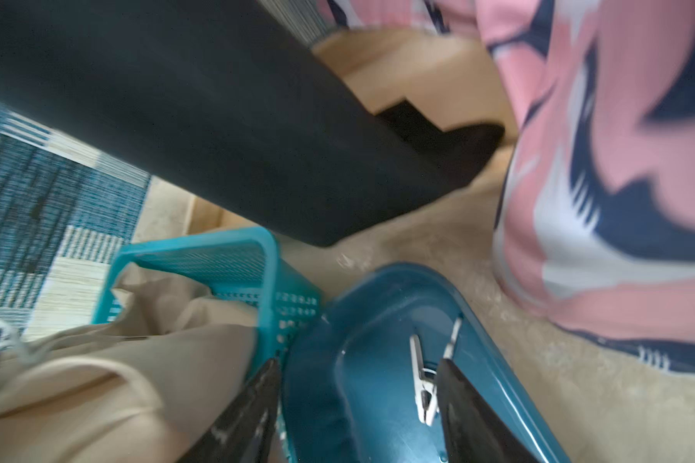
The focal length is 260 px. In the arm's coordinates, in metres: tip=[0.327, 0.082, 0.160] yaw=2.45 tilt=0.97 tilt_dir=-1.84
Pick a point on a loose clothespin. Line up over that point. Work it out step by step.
Loose clothespin: at (423, 381)
Going straight down, the gripper lands at: (453, 359)
Offset right in the image ≈ -0.025 m
Offset up in the image ≈ -0.015 m
Image right, in the arm's axes = (cos(yaw), sin(yaw)) = (cos(2.45), sin(2.45)) = (-0.770, 0.638)
Image up, in the arm's axes = (-sin(yaw), cos(yaw)) = (-0.638, -0.770)
Move = offset right × image right + offset up × image up = -0.025 × (-0.770, 0.638) + (-0.015) × (-0.638, -0.770) = (0.029, -0.004) m
Goal = tip + move = (0.327, 0.082) + (0.029, -0.004) = (0.356, 0.078) m
Distance to move = √(0.029² + (-0.004)²) = 0.029 m
Lined up before moving (within 0.02 m)? 0.029 ≥ 0.02, so no
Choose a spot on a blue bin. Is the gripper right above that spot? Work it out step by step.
Blue bin: at (384, 288)
Going straight down, the gripper lands at: (453, 359)
Offset right in the image ≈ -0.040 m
Offset up in the image ≈ 0.050 m
Image right, in the arm's axes = (cos(yaw), sin(yaw)) = (cos(2.45), sin(2.45)) = (-0.770, 0.638)
Image up, in the arm's axes = (-sin(yaw), cos(yaw)) = (-0.638, -0.770)
Move = offset right × image right + offset up × image up = -0.040 × (-0.770, 0.638) + 0.050 × (-0.638, -0.770) = (-0.001, -0.064) m
Goal = tip + move = (0.327, 0.082) + (-0.001, -0.064) = (0.326, 0.018) m
Distance to move = √((-0.001)² + (-0.064)²) = 0.064 m
Lined up (within 0.02 m)? 0.064 ≥ 0.02, so no
